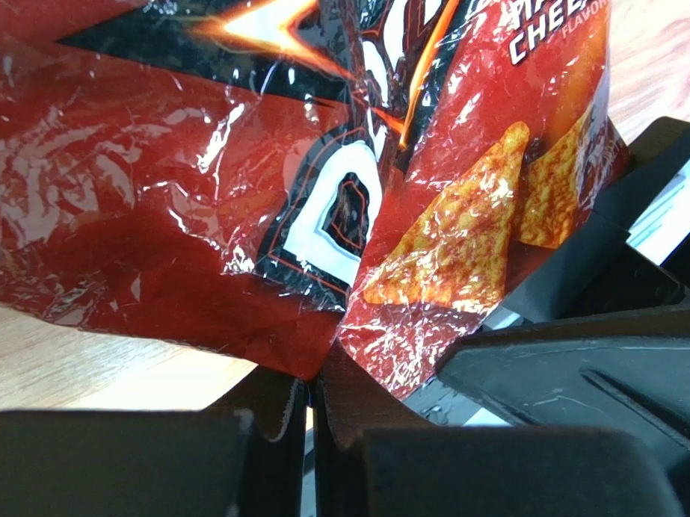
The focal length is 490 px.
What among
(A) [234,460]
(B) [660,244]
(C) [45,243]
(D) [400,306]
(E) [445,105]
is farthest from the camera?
(B) [660,244]

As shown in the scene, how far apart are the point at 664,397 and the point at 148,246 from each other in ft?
0.433

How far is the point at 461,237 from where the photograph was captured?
0.144 m

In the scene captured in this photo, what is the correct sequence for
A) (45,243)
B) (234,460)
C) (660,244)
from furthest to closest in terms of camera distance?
(660,244), (45,243), (234,460)

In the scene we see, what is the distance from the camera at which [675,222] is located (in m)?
0.700

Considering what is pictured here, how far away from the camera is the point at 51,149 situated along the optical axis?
8.0cm

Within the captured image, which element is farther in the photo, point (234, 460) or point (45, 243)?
point (45, 243)

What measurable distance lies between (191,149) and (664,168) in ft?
0.628

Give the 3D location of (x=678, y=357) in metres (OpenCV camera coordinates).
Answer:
(0.081, 0.024, 0.123)

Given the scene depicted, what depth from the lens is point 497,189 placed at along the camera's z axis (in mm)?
145

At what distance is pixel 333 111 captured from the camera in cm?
10.3

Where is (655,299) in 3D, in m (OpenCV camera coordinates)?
(0.117, 0.015, 0.190)

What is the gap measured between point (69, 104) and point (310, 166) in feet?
0.154

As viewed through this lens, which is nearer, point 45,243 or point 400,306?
point 45,243

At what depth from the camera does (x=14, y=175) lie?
0.257 ft

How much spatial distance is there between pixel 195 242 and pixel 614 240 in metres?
0.184

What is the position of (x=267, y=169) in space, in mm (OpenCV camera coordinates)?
(-16, -18, 100)

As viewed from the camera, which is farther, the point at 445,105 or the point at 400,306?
the point at 400,306

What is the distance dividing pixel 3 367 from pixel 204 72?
0.261ft

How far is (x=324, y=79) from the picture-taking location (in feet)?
0.328

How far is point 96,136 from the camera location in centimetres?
8.3

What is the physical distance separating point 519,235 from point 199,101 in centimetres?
11.0

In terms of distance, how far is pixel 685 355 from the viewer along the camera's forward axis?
0.123m
